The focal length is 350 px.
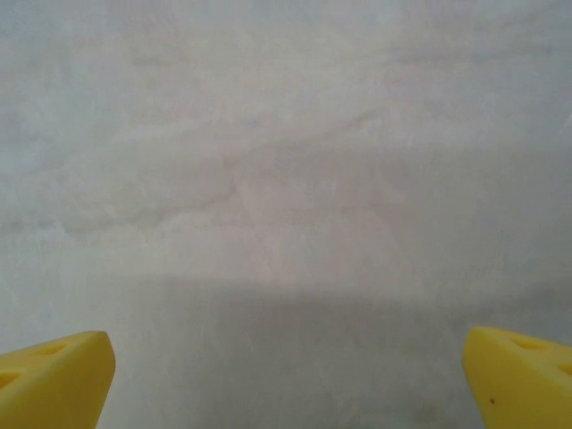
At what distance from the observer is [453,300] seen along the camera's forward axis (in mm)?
140

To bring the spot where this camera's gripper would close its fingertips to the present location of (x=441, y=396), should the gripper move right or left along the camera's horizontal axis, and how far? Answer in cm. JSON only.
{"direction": "right", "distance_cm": 5.5}

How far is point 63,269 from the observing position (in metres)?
0.17

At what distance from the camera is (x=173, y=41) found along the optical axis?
0.932 ft

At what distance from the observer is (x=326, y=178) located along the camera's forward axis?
0.603 ft

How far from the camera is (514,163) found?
0.578 ft

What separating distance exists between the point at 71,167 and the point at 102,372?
163mm

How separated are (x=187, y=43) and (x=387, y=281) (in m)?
0.24

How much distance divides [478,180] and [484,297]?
2.45 inches

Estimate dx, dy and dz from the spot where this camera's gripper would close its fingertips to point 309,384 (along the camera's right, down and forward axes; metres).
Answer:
(0.009, 0.027, 0.036)

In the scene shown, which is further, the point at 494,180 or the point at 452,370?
the point at 494,180

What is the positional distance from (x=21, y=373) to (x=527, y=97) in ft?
0.84

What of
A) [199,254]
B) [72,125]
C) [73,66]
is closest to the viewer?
[199,254]

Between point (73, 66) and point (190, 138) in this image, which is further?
point (73, 66)

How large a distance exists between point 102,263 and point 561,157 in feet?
0.77

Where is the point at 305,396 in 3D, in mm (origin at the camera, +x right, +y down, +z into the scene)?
(9, 65, 127)

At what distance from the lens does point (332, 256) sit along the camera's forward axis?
0.16m

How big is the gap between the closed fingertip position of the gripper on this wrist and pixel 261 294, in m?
0.06

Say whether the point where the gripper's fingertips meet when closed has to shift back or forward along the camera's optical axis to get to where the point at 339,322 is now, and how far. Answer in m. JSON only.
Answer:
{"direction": "forward", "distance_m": 0.048}

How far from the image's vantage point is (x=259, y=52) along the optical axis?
26.1 centimetres

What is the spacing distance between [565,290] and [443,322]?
51 mm

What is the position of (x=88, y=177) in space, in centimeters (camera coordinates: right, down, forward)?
(-11.3, -2.2, 20.4)

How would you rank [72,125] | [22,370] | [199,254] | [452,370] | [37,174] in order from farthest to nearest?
[72,125] → [37,174] → [199,254] → [452,370] → [22,370]

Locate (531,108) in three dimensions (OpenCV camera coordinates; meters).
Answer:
(0.141, -0.061, 0.197)

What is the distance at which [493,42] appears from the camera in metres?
0.24

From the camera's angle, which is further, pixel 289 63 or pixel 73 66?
pixel 73 66

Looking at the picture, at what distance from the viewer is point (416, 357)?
5.11 inches
